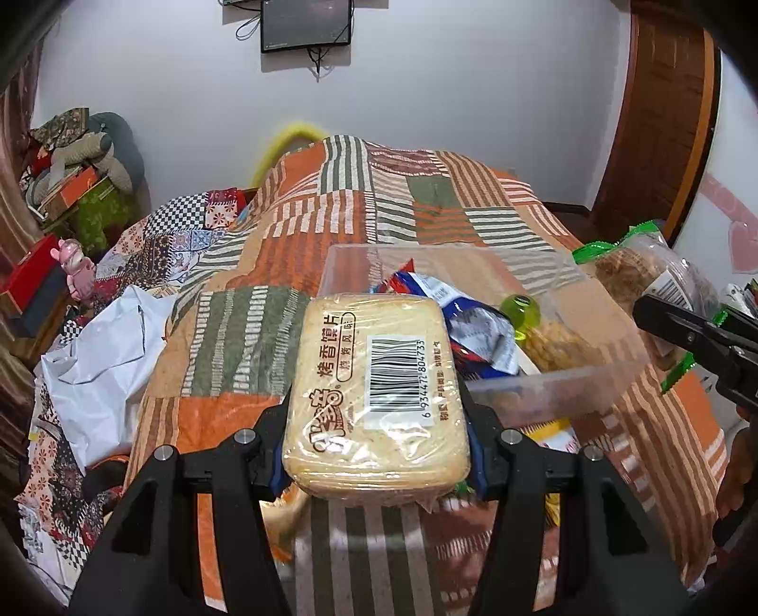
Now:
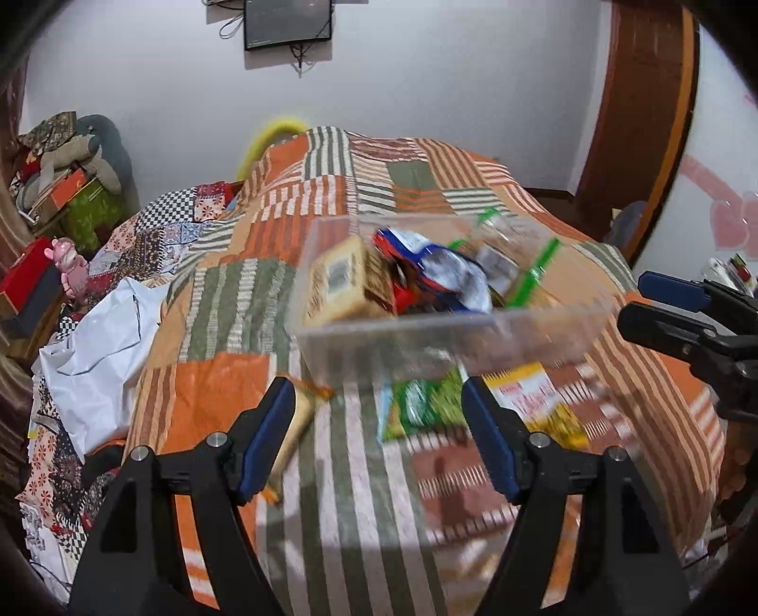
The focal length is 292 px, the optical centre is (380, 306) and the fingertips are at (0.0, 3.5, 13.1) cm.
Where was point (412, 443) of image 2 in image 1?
[432, 506]
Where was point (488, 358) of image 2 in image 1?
[518, 413]
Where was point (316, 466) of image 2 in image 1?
[330, 525]
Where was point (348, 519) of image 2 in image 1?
[362, 577]
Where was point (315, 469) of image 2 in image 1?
[329, 528]
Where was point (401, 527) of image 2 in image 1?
[415, 587]
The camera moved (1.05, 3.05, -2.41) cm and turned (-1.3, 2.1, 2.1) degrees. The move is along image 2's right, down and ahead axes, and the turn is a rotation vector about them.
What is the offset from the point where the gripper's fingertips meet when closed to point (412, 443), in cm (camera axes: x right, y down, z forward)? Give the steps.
Same point in image 1: (432, 506)
Lens distortion: too large to triangulate
Depth by eye ≈ 18.6 cm
Right of the camera ≈ 2.3 cm
Down from the camera ≈ 9.6 cm
Offset = (right, down, depth) - fingertips = (2.3, 9.6, 18.6) - (0.0, 3.5, 13.1) = (2.3, 6.1, 5.5) cm
Between the fingers? no
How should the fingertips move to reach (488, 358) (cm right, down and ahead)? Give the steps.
Same point in image 1: (518, 413)
Lens distortion: too large to triangulate
Depth by eye ≈ 21.3 cm
Right of the camera ≈ 8.4 cm
Down from the camera ≈ 4.1 cm
Offset = (right, down, depth) - fingertips = (8.4, 4.1, 21.3) - (0.0, 3.5, 13.1) = (8.4, 0.6, 8.2) cm
Between the fingers? no
